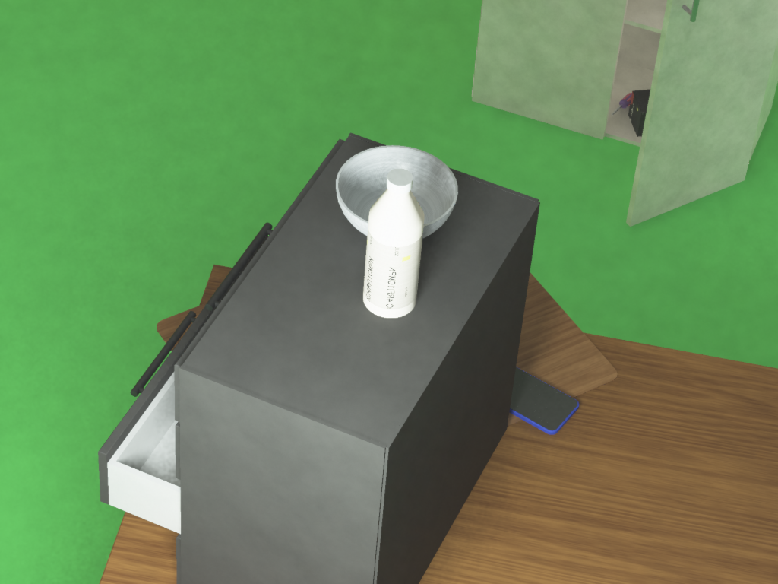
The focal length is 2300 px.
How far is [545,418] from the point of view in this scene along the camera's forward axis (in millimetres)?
3290

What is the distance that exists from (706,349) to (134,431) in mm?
1614

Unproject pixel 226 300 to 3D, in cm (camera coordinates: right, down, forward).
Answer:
(-19.9, 1.1, 281.7)

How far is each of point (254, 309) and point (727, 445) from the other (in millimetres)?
836

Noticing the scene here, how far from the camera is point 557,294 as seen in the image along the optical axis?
4.376 m

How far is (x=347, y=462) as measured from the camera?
2.704 meters

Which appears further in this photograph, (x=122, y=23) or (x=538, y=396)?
(x=122, y=23)

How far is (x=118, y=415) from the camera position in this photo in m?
4.101

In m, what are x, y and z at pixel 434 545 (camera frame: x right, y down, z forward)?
(0.061, 0.340, 3.090)

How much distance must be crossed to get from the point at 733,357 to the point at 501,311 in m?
1.412

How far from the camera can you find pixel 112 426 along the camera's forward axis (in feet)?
13.394

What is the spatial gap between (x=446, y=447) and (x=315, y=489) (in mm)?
247

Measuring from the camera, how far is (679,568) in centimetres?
312.9

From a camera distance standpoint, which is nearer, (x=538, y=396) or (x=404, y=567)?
(x=404, y=567)

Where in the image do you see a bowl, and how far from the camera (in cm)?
[371, 183], 293.8 cm

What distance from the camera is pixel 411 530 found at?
115.14 inches

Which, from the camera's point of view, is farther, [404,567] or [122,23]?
[122,23]

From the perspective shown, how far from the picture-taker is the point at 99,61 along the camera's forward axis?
187.73 inches
